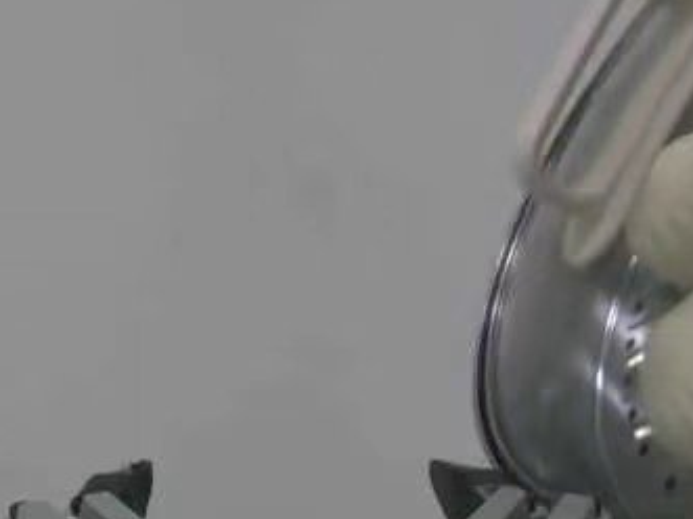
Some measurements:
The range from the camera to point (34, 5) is 0.541 m.
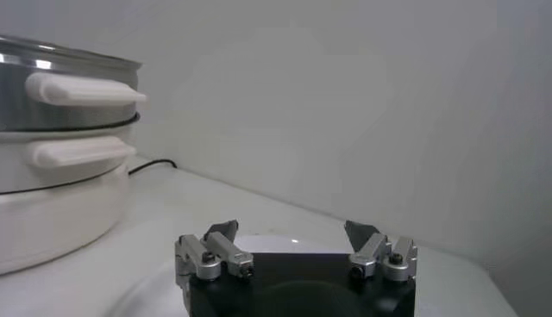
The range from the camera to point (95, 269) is 0.311 m.
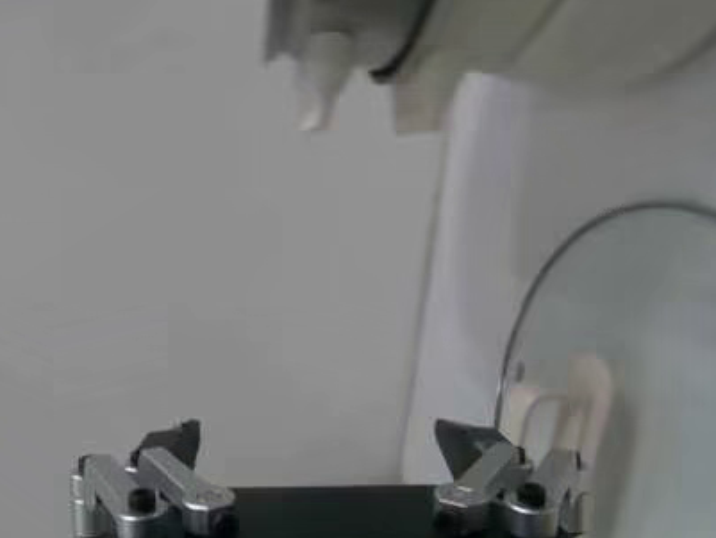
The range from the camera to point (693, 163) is 0.318 m.
